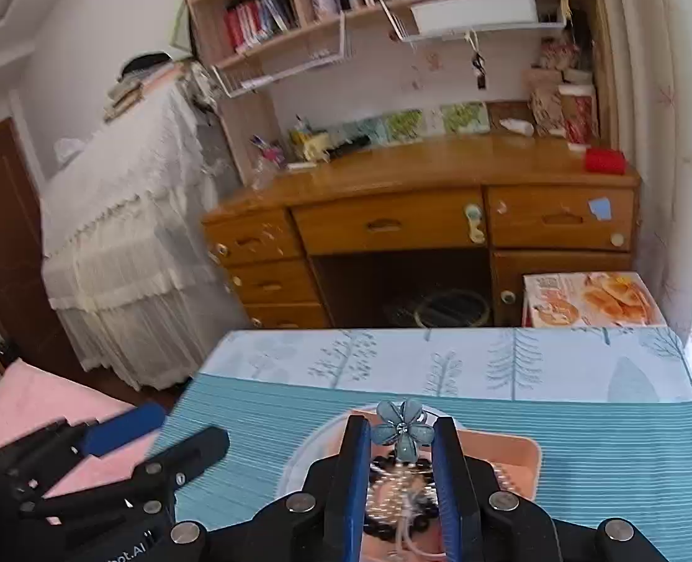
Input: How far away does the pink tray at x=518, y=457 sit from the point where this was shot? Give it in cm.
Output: Maybe 27.7 centimetres.
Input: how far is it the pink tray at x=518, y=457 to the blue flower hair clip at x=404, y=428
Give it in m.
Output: Approximately 0.224 metres.
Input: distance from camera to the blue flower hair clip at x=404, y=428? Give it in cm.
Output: It's 12.3 centimetres away.
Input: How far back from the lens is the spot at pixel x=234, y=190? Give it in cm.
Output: The spot at pixel x=234, y=190 sits about 134.3 centimetres away.
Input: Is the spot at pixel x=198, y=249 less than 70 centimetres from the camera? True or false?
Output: False.
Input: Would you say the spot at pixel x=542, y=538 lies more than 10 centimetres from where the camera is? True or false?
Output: False.
